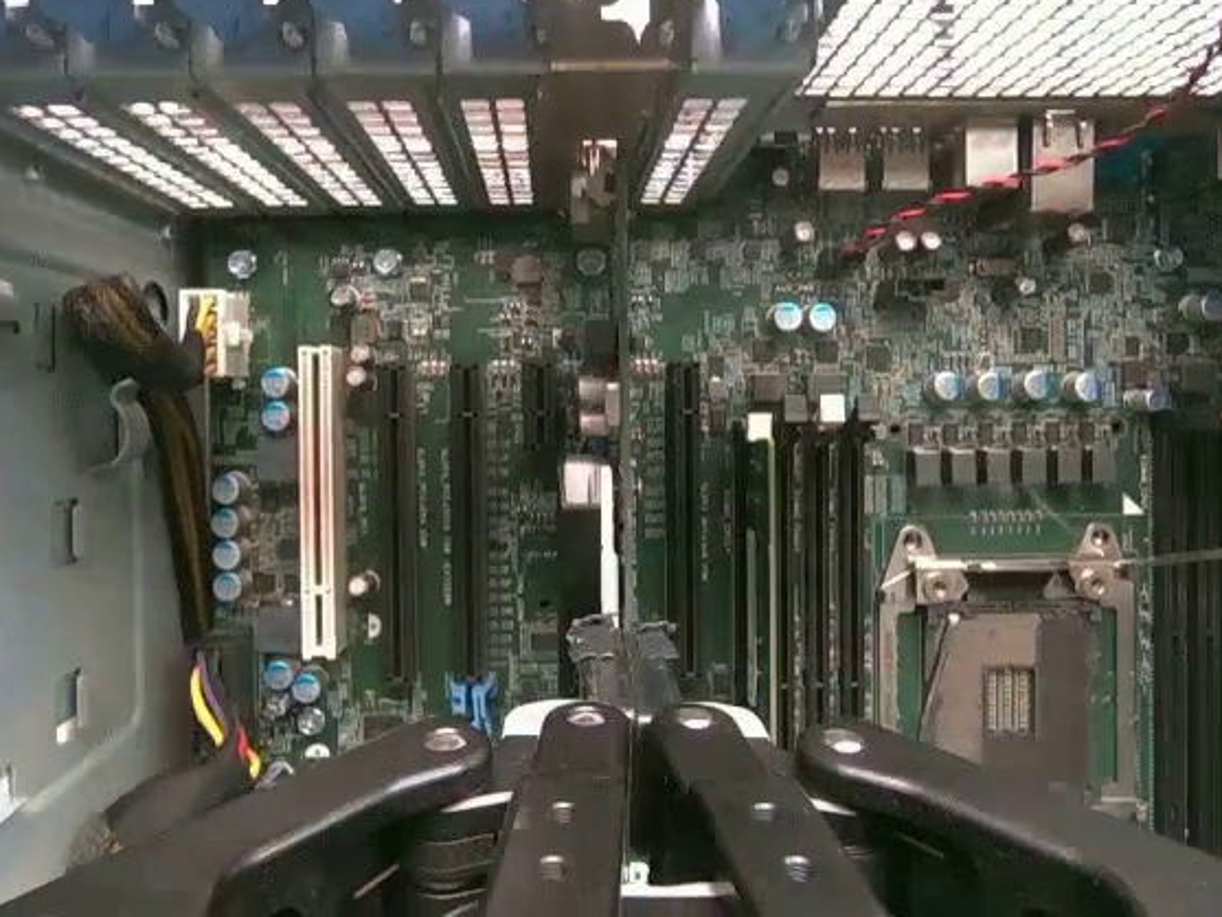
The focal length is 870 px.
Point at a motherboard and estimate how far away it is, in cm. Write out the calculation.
Location: (878, 444)
Edge pixels: (212, 462), (1153, 479)
Span in the image = sqrt((1153 - 212)^2 + (479 - 462)^2) = 941 px
Actual span: about 27.6 cm
Distance = focal length * actual span / span in the image = 870 * 27.6 / 941 = 25.5 cm
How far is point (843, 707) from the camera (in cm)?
24.8
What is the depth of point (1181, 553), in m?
0.251
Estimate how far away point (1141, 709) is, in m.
0.252
